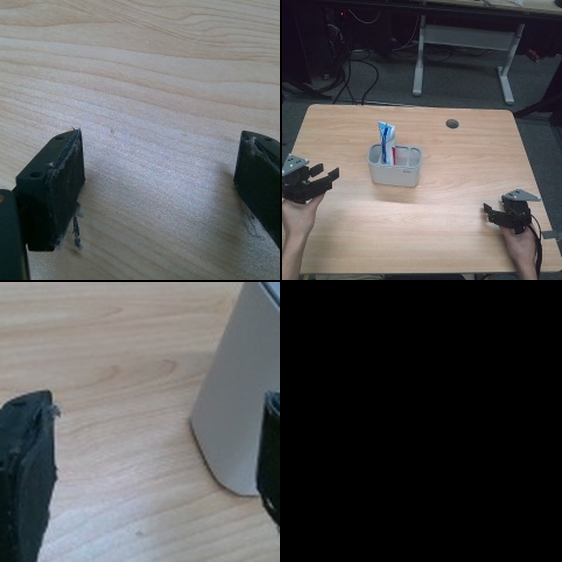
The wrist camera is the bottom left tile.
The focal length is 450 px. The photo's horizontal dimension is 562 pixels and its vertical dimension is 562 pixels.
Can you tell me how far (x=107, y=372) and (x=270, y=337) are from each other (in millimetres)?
129

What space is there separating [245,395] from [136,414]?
0.081 m

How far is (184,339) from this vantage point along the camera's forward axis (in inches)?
13.23

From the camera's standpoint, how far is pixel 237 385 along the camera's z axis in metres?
0.222

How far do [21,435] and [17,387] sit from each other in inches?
7.81

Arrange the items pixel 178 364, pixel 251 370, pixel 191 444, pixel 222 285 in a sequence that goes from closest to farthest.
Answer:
1. pixel 251 370
2. pixel 191 444
3. pixel 178 364
4. pixel 222 285

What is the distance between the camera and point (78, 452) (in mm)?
252

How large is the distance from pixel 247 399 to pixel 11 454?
159 millimetres

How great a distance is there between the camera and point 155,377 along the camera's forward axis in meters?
0.304

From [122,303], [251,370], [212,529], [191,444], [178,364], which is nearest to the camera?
[251,370]

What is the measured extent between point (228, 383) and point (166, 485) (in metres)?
0.066

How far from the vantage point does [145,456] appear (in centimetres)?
26.0

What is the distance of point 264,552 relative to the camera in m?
0.240

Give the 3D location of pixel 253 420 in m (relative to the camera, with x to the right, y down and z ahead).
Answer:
(0.053, -0.001, 0.216)

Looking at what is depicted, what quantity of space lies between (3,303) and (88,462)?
144 millimetres

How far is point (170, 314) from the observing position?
0.351 metres

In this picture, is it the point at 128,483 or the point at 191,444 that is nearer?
the point at 128,483

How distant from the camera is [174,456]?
0.870 feet

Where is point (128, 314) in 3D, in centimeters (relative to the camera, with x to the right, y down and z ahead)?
(-0.9, -8.2, 33.9)

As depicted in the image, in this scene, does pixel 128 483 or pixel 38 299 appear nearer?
pixel 128 483

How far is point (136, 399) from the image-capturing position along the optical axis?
0.287m

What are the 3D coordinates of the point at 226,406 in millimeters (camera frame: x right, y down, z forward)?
(44, -8, 233)
